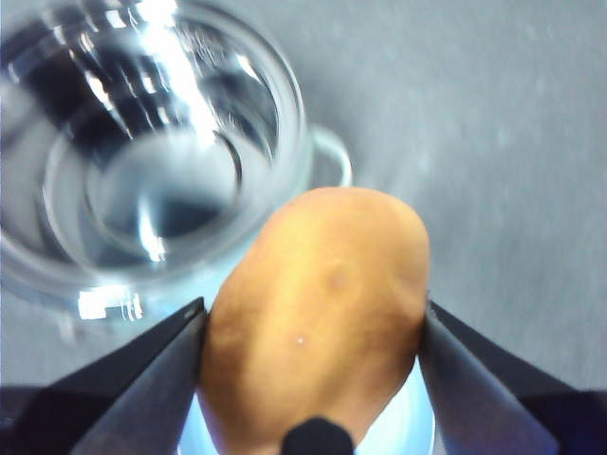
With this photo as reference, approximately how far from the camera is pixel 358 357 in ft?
0.334

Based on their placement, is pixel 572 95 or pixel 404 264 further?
pixel 572 95

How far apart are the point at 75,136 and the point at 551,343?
43.7 centimetres

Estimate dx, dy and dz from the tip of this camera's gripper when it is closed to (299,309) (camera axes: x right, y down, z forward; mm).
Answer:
(-3, -6, -32)

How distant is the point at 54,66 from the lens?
308 millimetres

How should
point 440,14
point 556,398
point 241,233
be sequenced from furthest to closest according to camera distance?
point 440,14, point 241,233, point 556,398

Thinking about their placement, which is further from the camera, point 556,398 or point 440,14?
point 440,14

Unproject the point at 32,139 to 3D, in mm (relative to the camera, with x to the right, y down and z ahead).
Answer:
(-200, -62, 308)

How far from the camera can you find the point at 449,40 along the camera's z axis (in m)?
0.476

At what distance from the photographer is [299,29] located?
47.3 cm

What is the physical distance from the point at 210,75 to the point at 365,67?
0.195 metres

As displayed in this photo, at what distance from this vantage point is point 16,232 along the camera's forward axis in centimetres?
27.1

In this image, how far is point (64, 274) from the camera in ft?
0.826

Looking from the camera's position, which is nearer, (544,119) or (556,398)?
(556,398)

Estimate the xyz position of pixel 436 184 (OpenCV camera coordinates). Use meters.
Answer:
(0.124, -0.041, 0.423)

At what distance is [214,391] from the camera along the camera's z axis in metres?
0.107

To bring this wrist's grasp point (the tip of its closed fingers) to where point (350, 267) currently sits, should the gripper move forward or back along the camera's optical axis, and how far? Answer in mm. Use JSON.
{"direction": "back", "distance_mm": 27}

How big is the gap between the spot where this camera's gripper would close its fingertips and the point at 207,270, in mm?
130

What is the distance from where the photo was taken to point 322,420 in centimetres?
8.0

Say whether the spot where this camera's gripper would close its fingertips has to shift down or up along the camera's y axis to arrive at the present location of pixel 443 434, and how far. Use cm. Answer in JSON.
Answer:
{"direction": "down", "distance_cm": 2.7}

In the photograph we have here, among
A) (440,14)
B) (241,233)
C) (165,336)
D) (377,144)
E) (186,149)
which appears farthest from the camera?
(440,14)

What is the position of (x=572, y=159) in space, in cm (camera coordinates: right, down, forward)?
(26.5, -6.7, 43.5)

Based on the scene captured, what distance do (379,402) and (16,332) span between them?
37.4 centimetres

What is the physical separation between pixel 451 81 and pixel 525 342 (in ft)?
0.893

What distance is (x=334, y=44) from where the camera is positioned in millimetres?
469

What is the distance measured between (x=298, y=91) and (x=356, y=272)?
0.679 ft

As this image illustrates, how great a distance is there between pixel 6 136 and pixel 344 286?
0.294 meters
